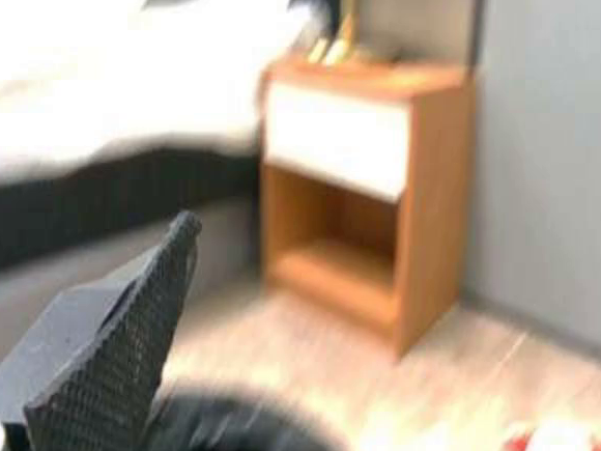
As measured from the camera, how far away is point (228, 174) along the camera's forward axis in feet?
4.012

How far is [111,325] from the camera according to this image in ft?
0.298

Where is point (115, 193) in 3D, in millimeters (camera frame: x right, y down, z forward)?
(-345, -44, 1024)

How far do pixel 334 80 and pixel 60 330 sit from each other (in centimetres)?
96.6

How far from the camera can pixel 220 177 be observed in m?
1.207

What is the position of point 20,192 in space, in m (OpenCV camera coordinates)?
(-0.450, -0.039, 0.899)

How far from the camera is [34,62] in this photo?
33.63 inches

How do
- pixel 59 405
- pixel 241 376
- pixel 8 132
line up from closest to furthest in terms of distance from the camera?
pixel 59 405
pixel 8 132
pixel 241 376

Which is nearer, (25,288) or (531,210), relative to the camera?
(25,288)

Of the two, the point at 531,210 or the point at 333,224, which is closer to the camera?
the point at 531,210

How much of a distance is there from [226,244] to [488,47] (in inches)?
29.10

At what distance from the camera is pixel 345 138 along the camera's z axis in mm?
1038

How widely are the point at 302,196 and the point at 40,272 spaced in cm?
61.2

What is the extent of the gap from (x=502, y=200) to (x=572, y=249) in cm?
18.2

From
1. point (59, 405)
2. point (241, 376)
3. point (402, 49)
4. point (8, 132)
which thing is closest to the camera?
point (59, 405)

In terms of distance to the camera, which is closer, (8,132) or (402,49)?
(8,132)

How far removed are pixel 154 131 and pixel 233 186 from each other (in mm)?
269

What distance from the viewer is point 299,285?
123.5 centimetres

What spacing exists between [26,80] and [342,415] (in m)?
0.662

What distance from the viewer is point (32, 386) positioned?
8.1cm

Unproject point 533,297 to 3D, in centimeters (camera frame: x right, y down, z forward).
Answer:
(55.3, 12.8, 113.3)

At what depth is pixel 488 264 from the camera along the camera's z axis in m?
1.203

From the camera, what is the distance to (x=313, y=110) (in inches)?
42.68
